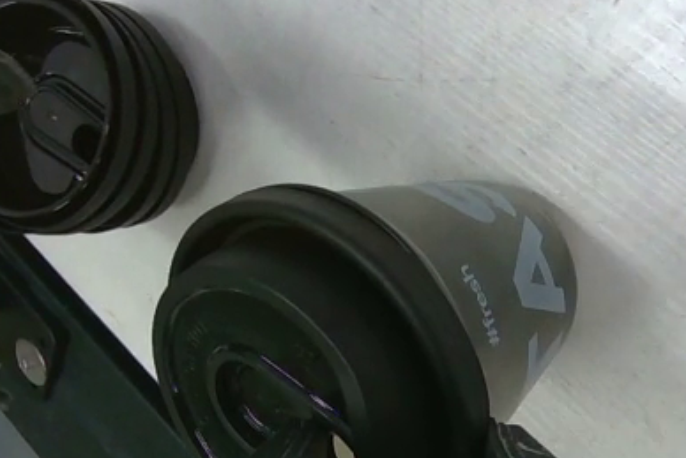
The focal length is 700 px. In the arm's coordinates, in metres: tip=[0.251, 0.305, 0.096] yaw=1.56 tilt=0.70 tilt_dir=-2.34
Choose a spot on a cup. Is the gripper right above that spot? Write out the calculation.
Cup: at (501, 278)
Going straight down, the gripper lands at: (394, 406)
Gap right in the picture ~ 0.010 m
Gap up in the picture ~ 0.022 m
Picture right, in the arm's axes = (cos(yaw), sin(yaw)) = (cos(1.56), sin(1.56)) = (0.011, 1.000)
Picture up, in the arm's axes = (-sin(yaw), cos(yaw)) = (-1.000, 0.011)
Move = gap right * picture right + gap up * picture up = 0.010 * (0.011, 1.000) + 0.022 * (-1.000, 0.011) = (-0.022, 0.010) m
New position = tip + move = (0.251, 0.305) + (-0.022, 0.010) = (0.229, 0.315) m
Length of the move = sqrt((-0.022)**2 + 0.010**2) = 0.024 m
Lined up (within 0.02 m)? 0.024 >= 0.02, so no
